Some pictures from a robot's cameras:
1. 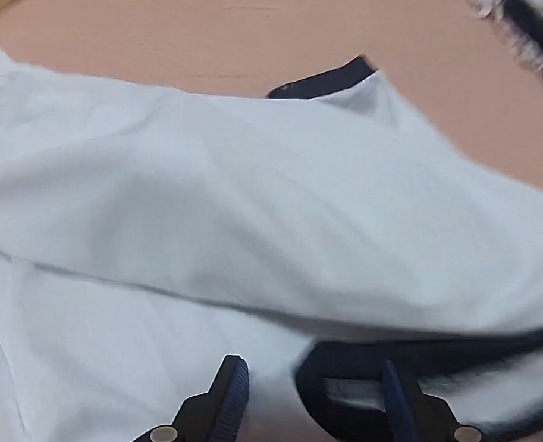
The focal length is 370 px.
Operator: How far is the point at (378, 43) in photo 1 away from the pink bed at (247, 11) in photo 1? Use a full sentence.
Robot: The distance separating the point at (378, 43) in photo 1 and the pink bed at (247, 11) in photo 1 is roughly 120 millimetres.
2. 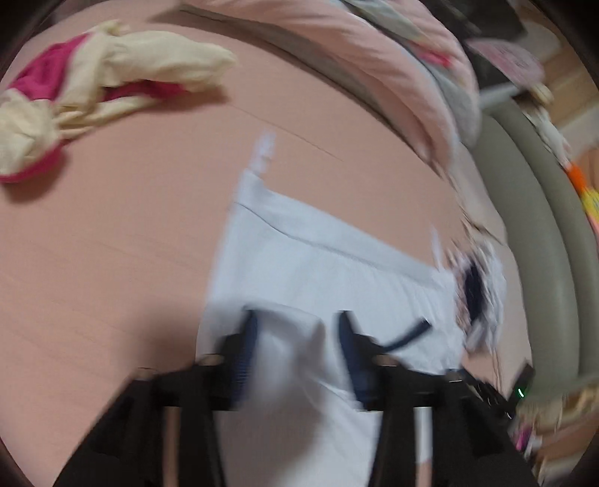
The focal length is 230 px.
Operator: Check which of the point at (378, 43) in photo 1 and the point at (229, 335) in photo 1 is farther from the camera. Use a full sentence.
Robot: Of the point at (378, 43) in photo 1 and the point at (229, 335) in photo 1, the camera is farther from the point at (378, 43) in photo 1.
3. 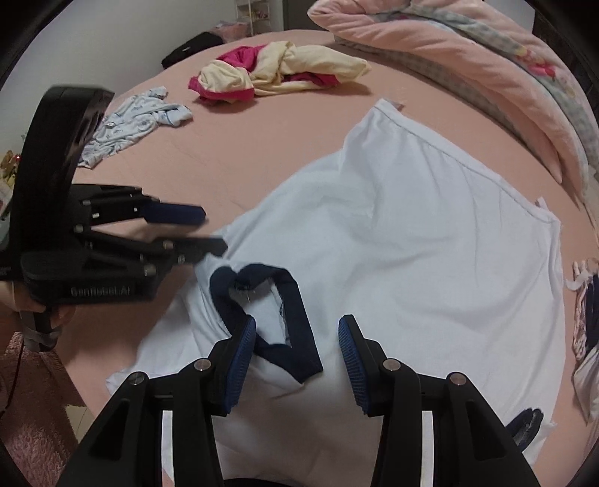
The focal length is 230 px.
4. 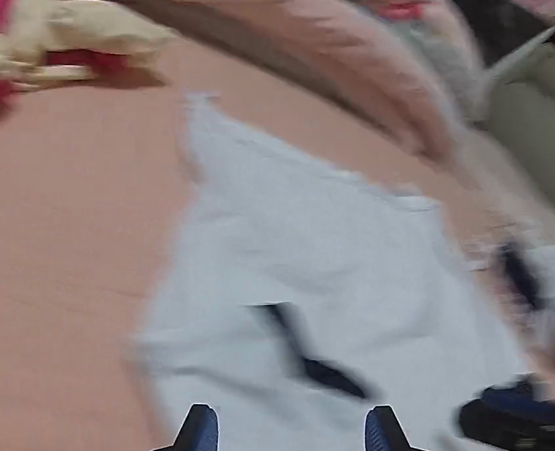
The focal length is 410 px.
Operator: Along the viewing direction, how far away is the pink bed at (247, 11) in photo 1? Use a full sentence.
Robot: The pink bed at (247, 11) in photo 1 is at a depth of 292 millimetres.
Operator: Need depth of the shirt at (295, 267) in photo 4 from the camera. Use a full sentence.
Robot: The camera's distance to the shirt at (295, 267) in photo 4 comes out to 301 millimetres.
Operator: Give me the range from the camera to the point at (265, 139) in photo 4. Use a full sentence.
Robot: Relative to the camera, the point at (265, 139) in photo 4 sits at a depth of 459 millimetres.
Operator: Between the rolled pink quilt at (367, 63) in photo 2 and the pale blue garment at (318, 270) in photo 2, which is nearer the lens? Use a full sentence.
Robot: Of the pale blue garment at (318, 270) in photo 2 and the rolled pink quilt at (367, 63) in photo 2, the lower depth value goes to the pale blue garment.
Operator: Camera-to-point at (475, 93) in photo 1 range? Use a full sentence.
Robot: The camera is separated from the point at (475, 93) in photo 1 by 276 millimetres.
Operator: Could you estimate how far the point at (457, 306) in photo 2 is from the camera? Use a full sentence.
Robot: The estimated depth of the point at (457, 306) in photo 2 from the camera is 363 millimetres.
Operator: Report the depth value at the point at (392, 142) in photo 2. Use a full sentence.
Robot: The distance between the lens and the point at (392, 142) in photo 2 is 467 millimetres.
